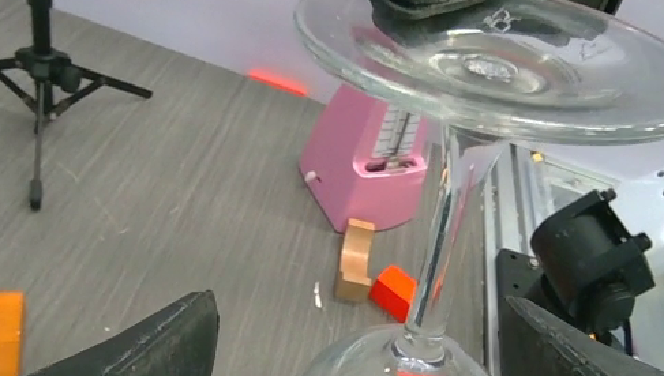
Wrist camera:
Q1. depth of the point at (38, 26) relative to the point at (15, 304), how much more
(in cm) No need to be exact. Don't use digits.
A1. Ten centimetres

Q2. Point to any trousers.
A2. No trousers visible

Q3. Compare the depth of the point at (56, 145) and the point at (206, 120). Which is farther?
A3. The point at (206, 120)

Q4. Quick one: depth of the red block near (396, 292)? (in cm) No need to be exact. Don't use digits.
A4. Forty-nine centimetres

